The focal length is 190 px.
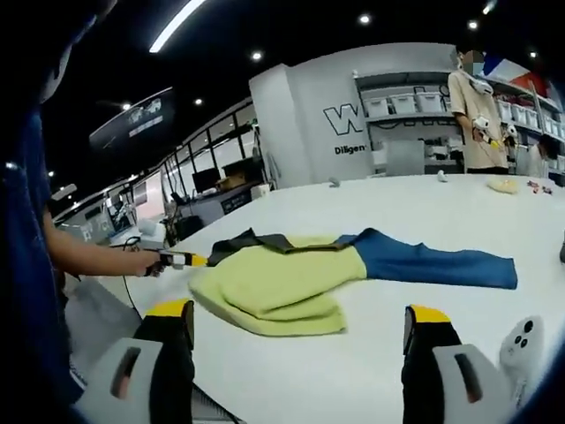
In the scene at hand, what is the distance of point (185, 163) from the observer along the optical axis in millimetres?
5051

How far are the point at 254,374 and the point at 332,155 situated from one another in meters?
2.909

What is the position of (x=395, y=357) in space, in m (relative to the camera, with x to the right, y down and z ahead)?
(0.119, 0.158, 0.151)

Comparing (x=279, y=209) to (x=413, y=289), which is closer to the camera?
(x=413, y=289)

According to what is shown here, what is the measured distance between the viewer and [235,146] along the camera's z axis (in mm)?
3973

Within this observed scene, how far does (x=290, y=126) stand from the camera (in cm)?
256.0

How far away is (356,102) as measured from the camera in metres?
2.227

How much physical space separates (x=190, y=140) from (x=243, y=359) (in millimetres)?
5952

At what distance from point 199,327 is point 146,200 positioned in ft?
2.884

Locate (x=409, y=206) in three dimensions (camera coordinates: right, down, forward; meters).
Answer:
(0.388, -0.053, 0.542)

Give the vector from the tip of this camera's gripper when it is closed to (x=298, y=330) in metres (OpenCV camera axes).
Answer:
(-0.004, 0.097, 0.103)

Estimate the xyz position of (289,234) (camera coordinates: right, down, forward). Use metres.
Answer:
(-0.014, 0.038, 0.572)

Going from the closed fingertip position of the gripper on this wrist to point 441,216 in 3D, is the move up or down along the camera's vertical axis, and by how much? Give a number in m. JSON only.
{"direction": "up", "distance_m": 0.070}

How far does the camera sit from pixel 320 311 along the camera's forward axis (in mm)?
252

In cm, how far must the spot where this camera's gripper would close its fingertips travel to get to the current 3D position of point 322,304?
16.0

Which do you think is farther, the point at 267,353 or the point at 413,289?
the point at 413,289

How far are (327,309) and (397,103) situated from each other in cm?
227.2

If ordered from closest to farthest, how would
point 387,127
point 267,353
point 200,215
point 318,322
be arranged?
1. point 267,353
2. point 318,322
3. point 387,127
4. point 200,215

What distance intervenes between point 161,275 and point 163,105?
79.4cm

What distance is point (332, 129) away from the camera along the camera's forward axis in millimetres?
2558

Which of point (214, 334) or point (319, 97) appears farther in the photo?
point (319, 97)

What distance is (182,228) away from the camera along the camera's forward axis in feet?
8.361

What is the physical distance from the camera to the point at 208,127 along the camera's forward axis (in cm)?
411.9

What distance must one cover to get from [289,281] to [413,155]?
1820 mm

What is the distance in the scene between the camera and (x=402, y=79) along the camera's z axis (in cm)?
154.3

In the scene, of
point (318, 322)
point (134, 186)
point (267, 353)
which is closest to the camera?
point (267, 353)

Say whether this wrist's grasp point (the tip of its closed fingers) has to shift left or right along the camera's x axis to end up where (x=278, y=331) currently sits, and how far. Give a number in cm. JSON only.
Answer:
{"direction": "left", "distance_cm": 3.3}
